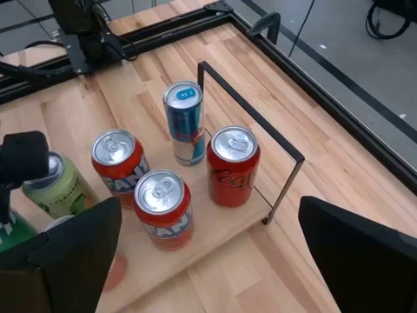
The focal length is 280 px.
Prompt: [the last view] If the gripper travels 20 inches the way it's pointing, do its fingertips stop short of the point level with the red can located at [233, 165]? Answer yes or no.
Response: no

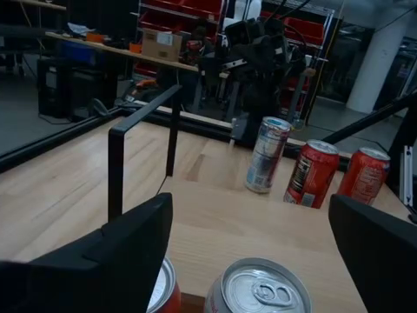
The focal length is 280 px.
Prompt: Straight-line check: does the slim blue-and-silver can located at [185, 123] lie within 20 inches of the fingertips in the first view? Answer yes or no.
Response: yes

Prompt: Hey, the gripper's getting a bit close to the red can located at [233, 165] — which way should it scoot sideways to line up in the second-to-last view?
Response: right

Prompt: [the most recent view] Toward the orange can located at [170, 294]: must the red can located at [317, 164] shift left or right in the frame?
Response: left

